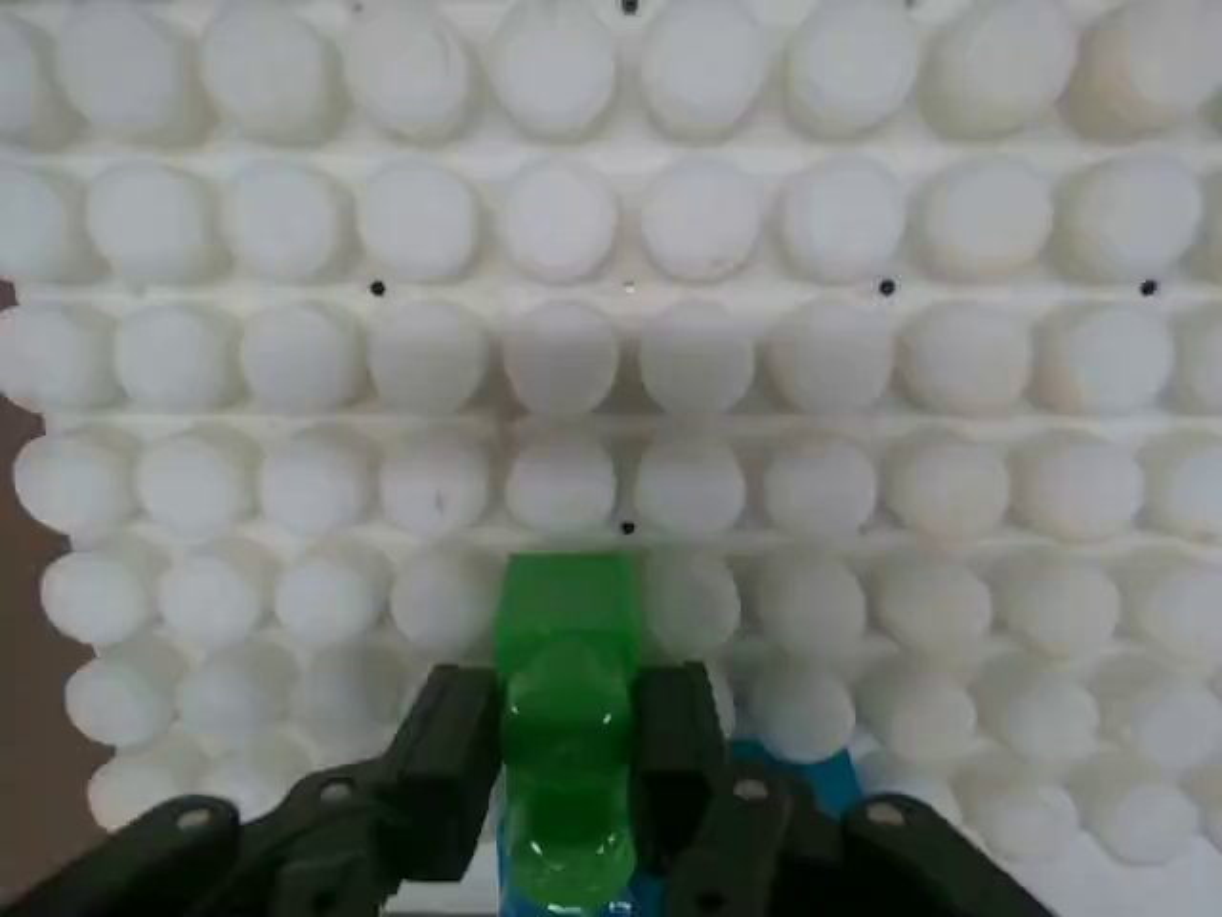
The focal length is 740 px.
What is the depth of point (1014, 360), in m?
0.17
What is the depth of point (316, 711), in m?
0.20
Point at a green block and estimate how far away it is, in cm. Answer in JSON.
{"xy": [569, 606], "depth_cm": 15.2}
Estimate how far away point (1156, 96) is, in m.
0.15
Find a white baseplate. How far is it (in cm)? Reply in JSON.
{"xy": [913, 459], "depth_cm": 17.7}
